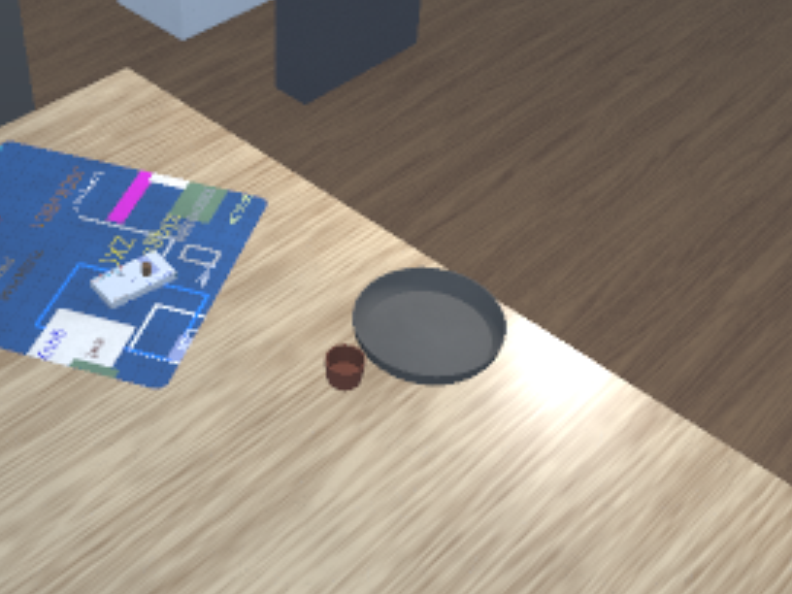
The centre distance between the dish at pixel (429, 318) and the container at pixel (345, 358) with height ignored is 8.7 cm.
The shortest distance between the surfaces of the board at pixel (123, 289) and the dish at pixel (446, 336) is 16.6 cm.
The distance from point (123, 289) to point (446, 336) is 28.5 cm.
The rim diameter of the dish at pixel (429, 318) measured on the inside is 12.8 cm.
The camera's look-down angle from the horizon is 44 degrees.
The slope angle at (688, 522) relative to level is 0 degrees.
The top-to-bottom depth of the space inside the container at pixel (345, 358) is 1.9 cm.
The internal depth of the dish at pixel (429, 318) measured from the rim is 2.0 cm.
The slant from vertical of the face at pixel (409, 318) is 90 degrees.
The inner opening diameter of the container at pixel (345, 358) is 3.1 cm.
